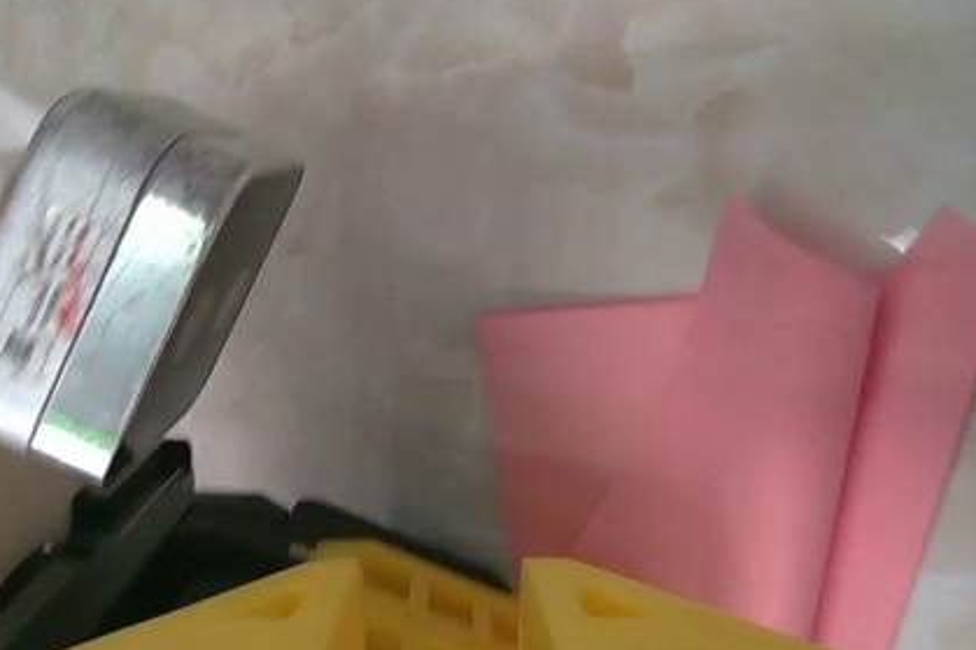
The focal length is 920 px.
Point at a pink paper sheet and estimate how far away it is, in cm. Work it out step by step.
Location: (679, 436)
Edge pixels: (487, 314), (953, 449)
Size in the image = sqrt((953 - 487)^2 + (449 - 314)^2) = 485 px
Real size ≈ 7.4 cm
Distance from the camera = focal length * real size / size in the image = 920 * 7.4 / 485 = 14.0 cm
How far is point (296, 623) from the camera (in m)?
0.075
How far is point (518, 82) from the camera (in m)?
0.150
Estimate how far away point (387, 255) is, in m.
0.177
